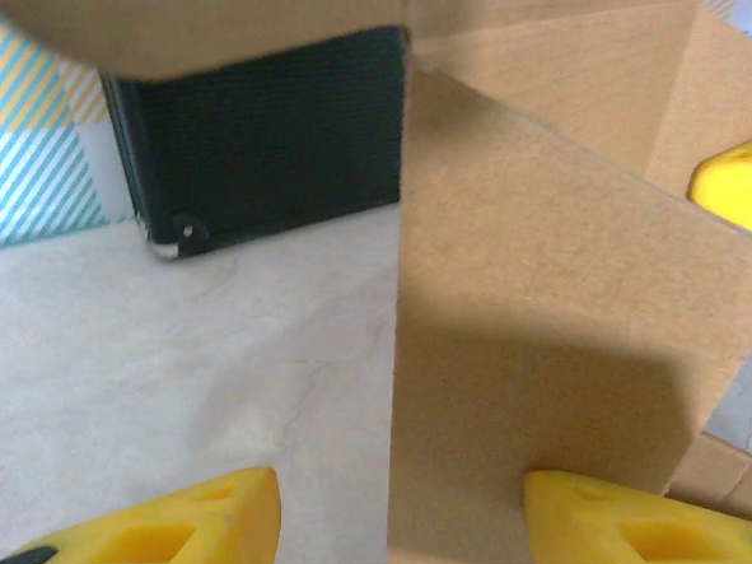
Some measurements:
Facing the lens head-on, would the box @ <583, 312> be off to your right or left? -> Left.
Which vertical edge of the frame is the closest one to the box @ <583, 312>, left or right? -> Right.
